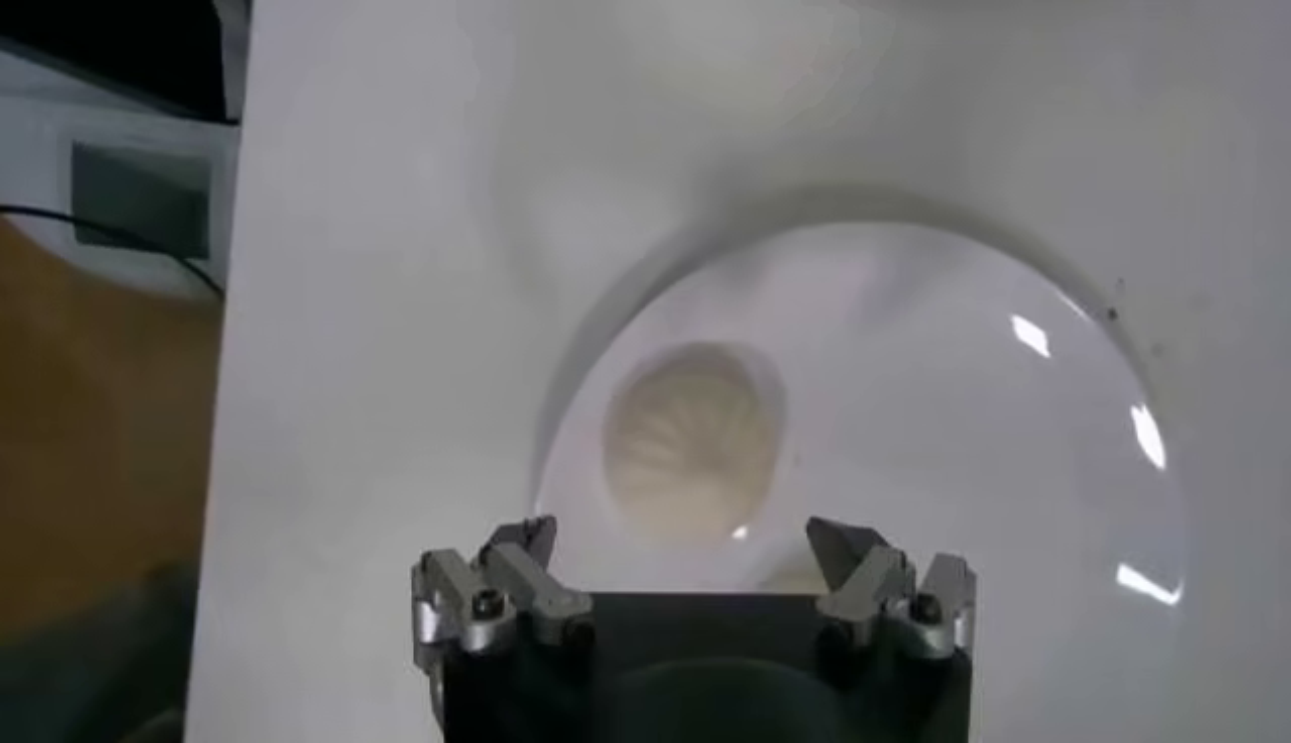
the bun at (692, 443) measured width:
8.7 centimeters.
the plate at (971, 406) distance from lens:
33.3 centimeters.
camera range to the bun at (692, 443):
32.0 centimeters.
